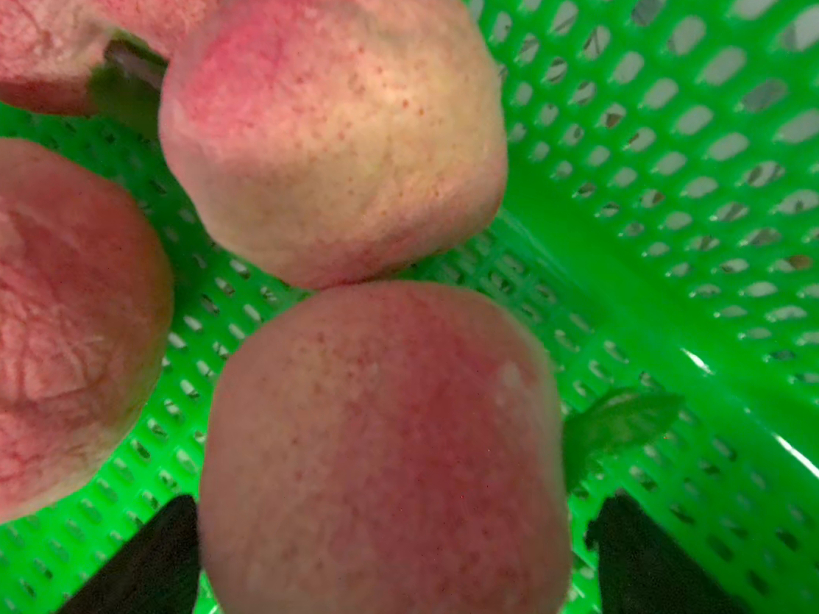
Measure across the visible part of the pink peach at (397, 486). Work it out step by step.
Actual span: about 5.7 cm
Opposite edges: (200, 486), (564, 486)
Span in pixels = 564 - 200 = 364 px
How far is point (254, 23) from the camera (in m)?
0.074
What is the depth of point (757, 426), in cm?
12.7
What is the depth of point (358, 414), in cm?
7.2
